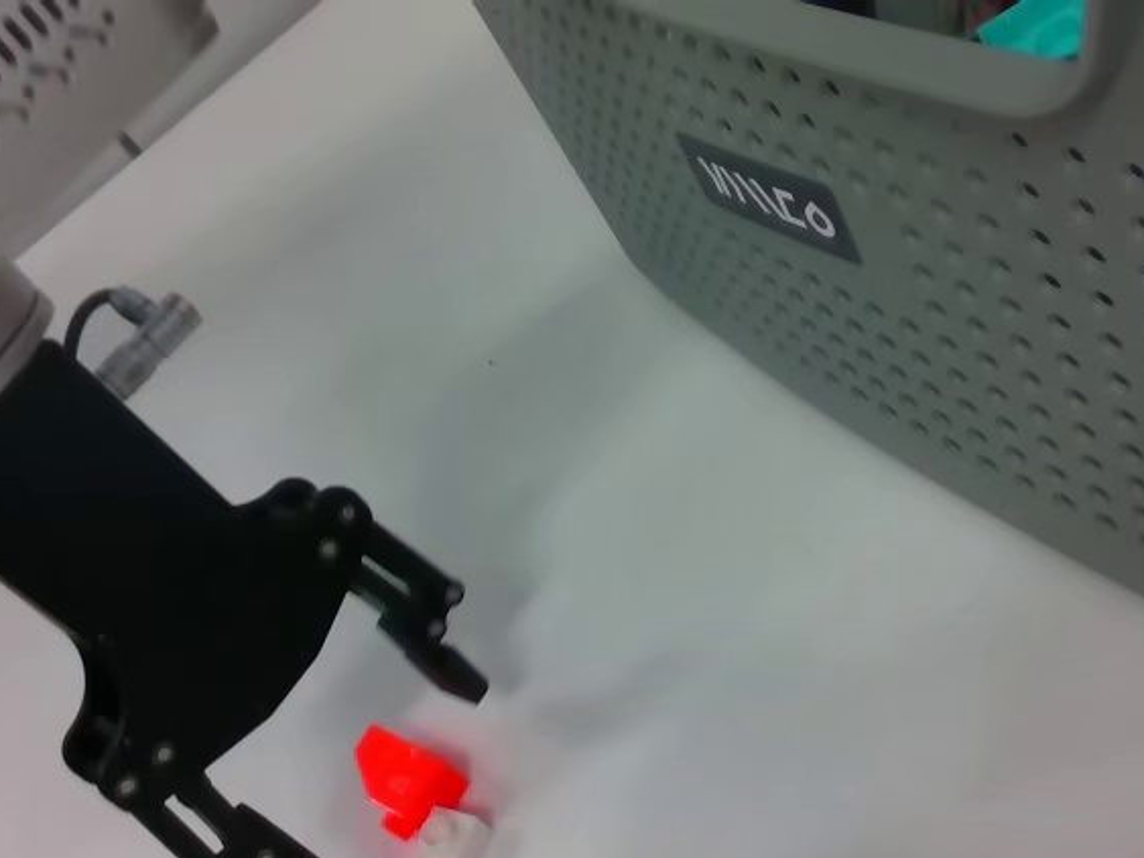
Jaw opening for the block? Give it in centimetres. Roughly 1.9 centimeters
